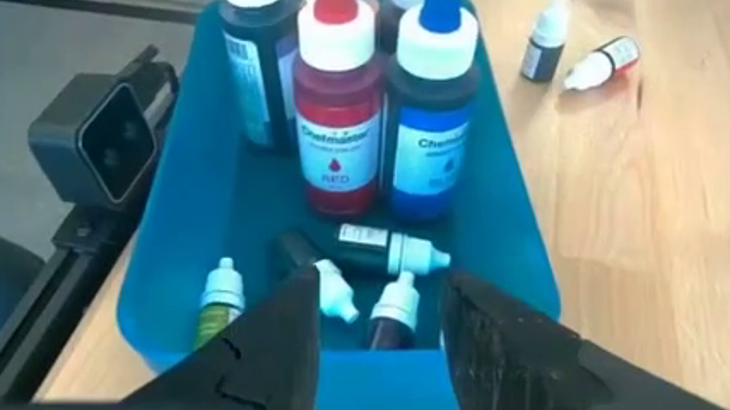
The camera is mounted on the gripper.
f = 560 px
how far between the counter at <706, 158> and the tray at <168, 286>
Answer in millimeters. No need to be exact.
267
depth of the counter at <706, 158> relative to the tray at <168, 286>, how much more
Answer in millimeters. No need to be exact.
106
So which is further, the spot at pixel <306, 110> or the spot at pixel <359, 200>?
spot at pixel <359, 200>
which is nearer, the spot at pixel <91, 262> or the spot at pixel <57, 19>
spot at pixel <91, 262>
The spot at pixel <257, 26> — depth? Answer in millimeters. No need to be exact.
226
Taking depth into account, what's the distance between the spot at pixel <306, 110> and the spot at pixel <429, 333>? Answer in millimeters. No need to be exact.
100
Taking depth into account, what's the distance between the spot at pixel <91, 262> and the spot at pixel <286, 313>? Answer in millimeters. No need to be exact.
194
